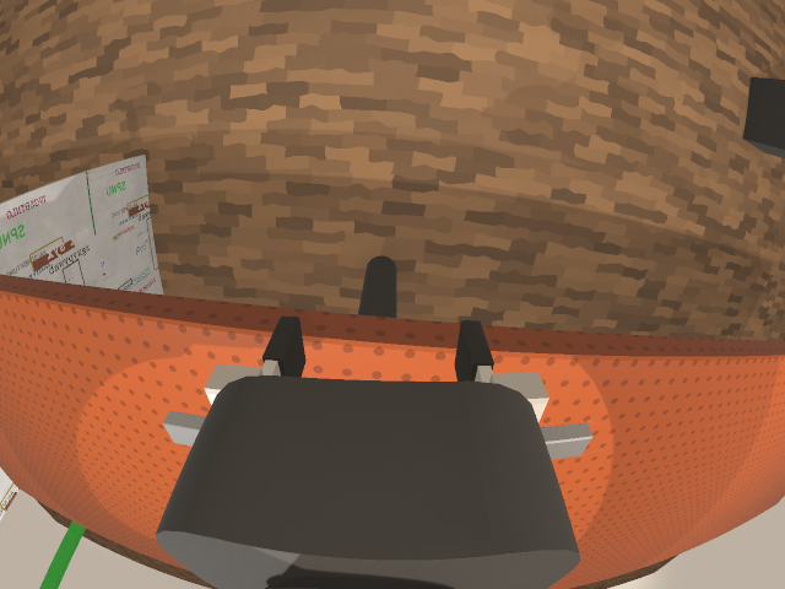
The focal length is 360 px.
If we only count the gripper's forward direction, how far is the spot at pixel <129, 457> from the fingertips in m?
About 0.034 m.
Find the offset of the spot at pixel <582, 366> from the fingertip point, expressed in the gripper frame. Give it in m.
Right: 0.115 m, down: 0.051 m, forward: 0.040 m.
For the tool to point directly at the spot at pixel <688, 415>, does it move up or down in the camera picture?
Down.
The spot at pixel <129, 457> sideways from the fingers: how far in m?
Left: 0.240 m.
left or right of the gripper, the spot at pixel <688, 415>?
Right.
What's the remaining forward stroke to the spot at pixel <688, 415> in m?
About 0.037 m.
Looking at the wrist camera feed, what's the up/down separation between the spot at pixel <129, 457> and the gripper's pointing line in m?
Down: 0.176 m.
